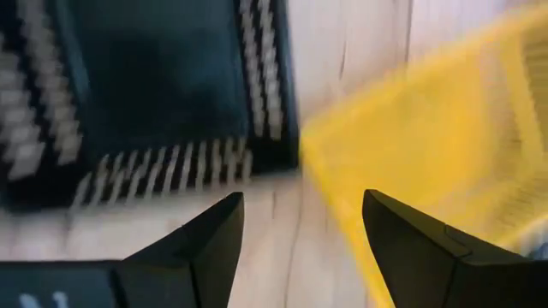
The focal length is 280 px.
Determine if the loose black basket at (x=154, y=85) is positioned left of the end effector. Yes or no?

yes

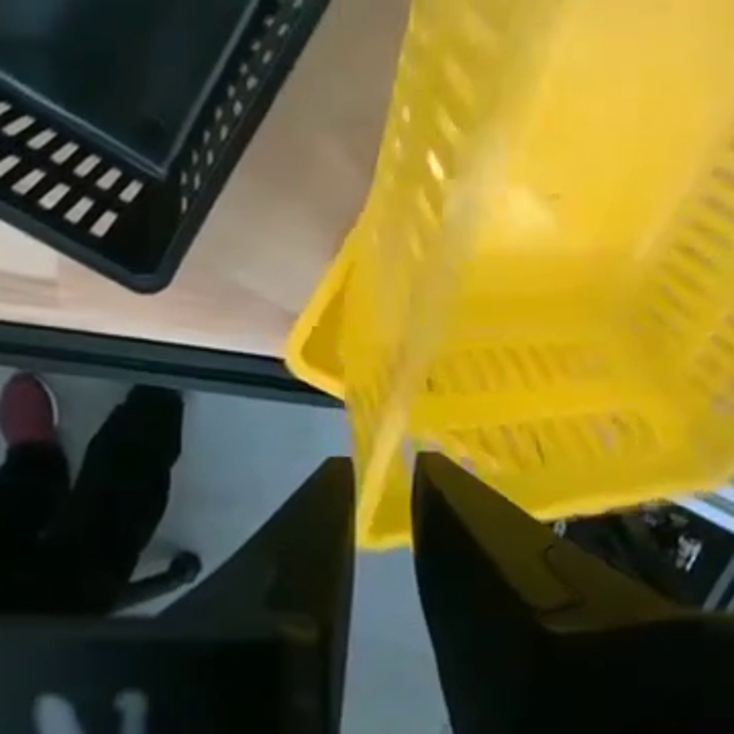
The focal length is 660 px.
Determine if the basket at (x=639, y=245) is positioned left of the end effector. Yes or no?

no

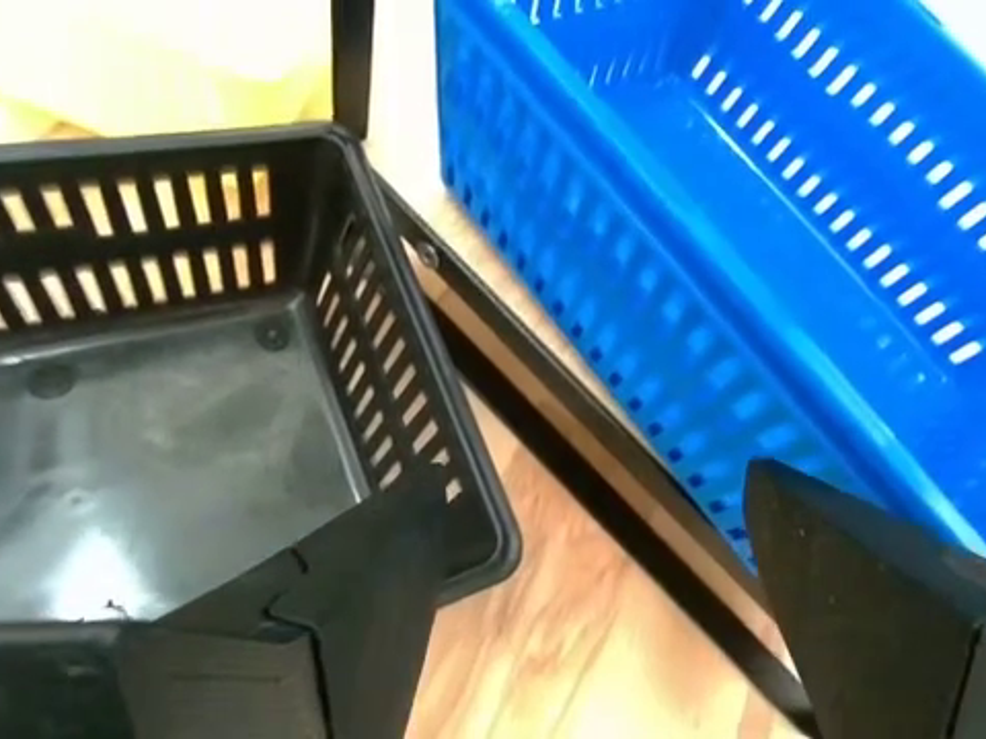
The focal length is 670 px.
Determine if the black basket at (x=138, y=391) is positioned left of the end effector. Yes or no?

yes

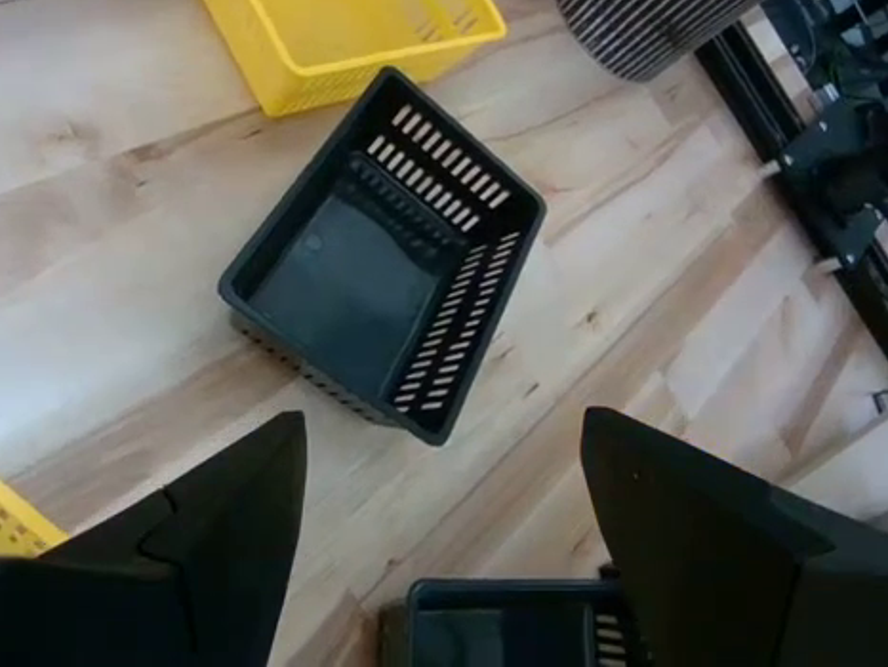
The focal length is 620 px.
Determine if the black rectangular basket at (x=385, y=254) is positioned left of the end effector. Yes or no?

yes

